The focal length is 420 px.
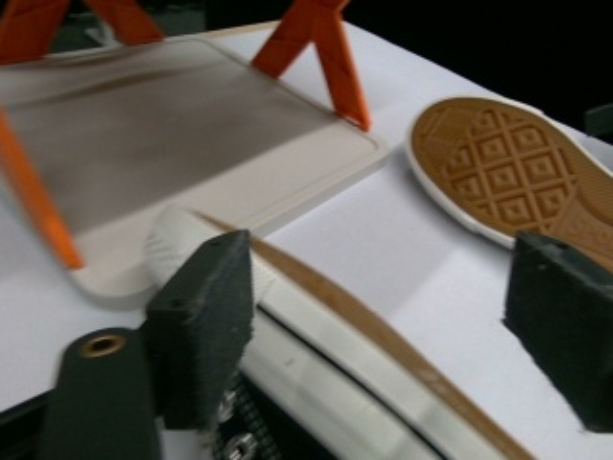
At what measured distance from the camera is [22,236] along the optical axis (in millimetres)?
235

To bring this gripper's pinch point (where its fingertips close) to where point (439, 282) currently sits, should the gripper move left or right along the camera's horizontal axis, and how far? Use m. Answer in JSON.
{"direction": "right", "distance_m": 0.062}

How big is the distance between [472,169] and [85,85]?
0.987ft

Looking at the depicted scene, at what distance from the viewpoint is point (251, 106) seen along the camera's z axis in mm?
353

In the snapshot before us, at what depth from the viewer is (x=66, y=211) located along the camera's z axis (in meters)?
0.239

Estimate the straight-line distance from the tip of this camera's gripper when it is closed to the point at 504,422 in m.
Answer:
0.136

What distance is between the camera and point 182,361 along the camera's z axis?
0.070 metres

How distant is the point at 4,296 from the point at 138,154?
0.117m

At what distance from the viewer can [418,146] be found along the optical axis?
1.003 ft

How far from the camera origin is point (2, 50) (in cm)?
33.4

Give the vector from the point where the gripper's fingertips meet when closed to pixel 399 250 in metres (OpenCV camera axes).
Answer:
(0.040, 0.005, 0.153)

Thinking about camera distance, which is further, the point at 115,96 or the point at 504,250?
the point at 115,96

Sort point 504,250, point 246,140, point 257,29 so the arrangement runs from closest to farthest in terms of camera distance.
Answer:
point 504,250, point 246,140, point 257,29

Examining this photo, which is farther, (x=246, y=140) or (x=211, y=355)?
(x=246, y=140)

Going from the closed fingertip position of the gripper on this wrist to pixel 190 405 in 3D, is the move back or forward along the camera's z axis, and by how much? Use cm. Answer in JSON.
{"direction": "back", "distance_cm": 4.0}

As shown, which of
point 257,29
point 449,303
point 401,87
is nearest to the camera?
point 449,303

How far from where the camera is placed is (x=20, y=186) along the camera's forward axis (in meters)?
0.197

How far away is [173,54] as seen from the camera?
1.315 feet

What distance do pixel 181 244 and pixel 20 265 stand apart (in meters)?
0.091

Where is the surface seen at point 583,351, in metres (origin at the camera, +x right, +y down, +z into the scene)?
(0.050, 0.022, 0.070)

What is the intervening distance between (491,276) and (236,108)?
0.235 m

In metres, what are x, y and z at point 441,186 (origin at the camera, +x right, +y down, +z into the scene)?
(0.095, -0.030, 0.284)

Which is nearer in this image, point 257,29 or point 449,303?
point 449,303

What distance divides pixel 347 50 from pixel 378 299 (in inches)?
7.99

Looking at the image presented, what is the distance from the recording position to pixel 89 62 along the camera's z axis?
366 mm

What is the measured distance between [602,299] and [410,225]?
0.220 metres

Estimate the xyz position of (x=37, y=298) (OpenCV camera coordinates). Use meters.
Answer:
(-0.127, 0.032, 0.210)
